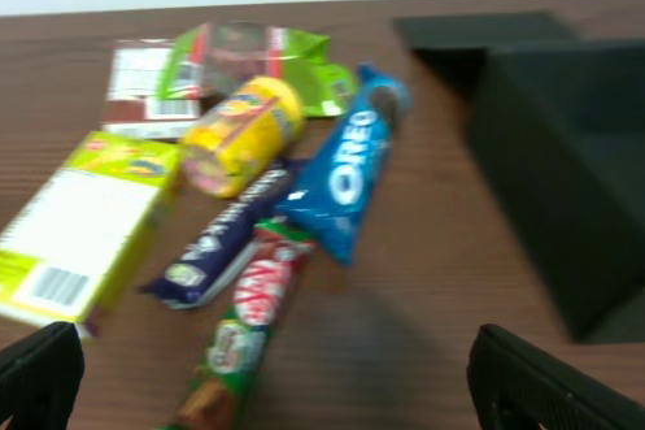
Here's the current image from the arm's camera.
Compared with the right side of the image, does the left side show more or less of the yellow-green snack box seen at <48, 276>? More.
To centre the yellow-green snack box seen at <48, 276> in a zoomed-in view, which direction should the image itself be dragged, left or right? Right.
